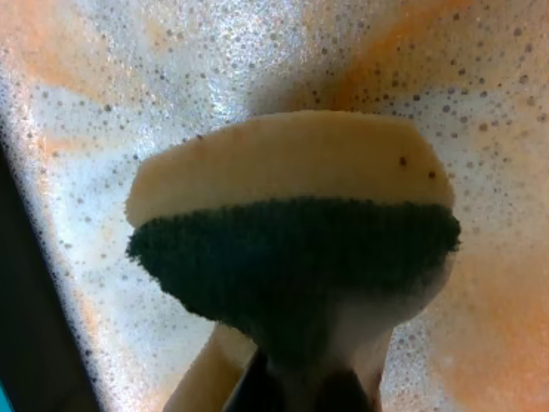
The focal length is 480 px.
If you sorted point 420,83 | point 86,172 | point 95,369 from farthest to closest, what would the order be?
point 95,369
point 86,172
point 420,83

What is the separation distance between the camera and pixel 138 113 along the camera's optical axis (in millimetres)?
142

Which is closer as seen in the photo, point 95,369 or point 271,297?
point 271,297

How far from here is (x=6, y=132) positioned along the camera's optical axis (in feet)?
0.48

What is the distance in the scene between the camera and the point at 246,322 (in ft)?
0.27

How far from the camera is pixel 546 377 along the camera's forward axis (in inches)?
6.19

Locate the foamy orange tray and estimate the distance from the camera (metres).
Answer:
(524, 145), 0.131 metres

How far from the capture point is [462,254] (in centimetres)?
14.5

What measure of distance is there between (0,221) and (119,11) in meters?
0.07

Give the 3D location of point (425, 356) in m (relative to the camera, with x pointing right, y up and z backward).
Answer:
(0.051, -0.050, -0.160)

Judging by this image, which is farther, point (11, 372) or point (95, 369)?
point (95, 369)

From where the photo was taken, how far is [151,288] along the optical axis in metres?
0.16

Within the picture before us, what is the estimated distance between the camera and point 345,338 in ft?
0.27

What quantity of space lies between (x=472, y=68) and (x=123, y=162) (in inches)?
4.11

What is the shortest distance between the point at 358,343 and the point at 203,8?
3.80 inches

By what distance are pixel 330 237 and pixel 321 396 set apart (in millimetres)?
24

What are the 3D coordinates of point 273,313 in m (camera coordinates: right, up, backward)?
(0.000, -0.018, -0.080)

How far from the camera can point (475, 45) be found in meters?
0.12
